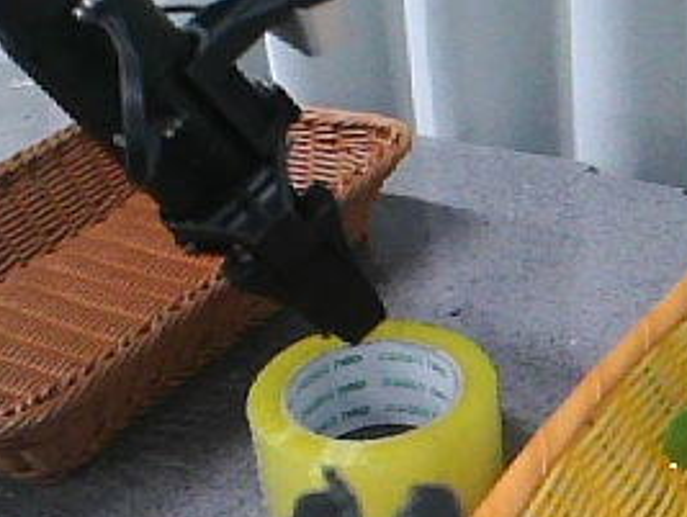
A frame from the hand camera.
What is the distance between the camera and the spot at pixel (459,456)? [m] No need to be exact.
0.51 m.

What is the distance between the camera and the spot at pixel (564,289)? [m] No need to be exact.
0.70 m.

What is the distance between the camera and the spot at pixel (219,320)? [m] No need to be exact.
0.64 m.

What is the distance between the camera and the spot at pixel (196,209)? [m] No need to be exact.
0.50 m.

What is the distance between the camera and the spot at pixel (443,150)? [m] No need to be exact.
0.88 m.

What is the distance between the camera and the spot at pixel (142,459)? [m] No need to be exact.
0.61 m.

